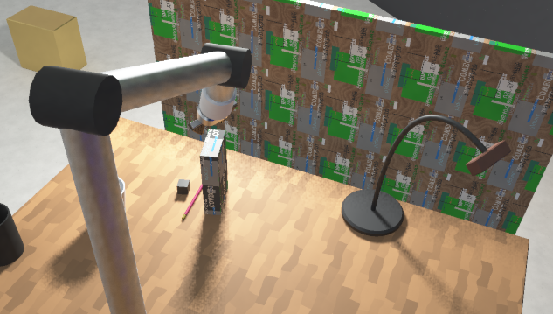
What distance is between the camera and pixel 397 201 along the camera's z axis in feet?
4.284

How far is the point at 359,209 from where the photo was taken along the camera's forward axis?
4.208ft

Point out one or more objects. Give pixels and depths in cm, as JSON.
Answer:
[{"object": "box", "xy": [214, 171], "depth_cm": 119.5}]

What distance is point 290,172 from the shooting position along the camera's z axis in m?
1.401

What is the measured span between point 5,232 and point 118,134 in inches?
17.78

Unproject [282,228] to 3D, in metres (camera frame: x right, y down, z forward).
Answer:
(0.014, 0.162, 1.255)

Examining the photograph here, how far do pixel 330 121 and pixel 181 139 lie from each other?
412 mm

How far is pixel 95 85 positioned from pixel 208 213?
78.4 centimetres

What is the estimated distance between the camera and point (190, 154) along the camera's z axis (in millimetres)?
1444

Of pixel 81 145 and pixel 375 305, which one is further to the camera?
pixel 375 305

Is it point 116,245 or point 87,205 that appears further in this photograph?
point 116,245

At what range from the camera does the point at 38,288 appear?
3.662ft

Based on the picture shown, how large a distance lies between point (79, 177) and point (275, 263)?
657 millimetres

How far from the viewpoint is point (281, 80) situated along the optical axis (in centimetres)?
153.3

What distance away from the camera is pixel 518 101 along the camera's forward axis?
1.293 meters

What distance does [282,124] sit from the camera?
1.625m

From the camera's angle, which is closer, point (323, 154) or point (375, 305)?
point (375, 305)

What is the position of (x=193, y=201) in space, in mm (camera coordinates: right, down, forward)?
(-194, 104, 1304)
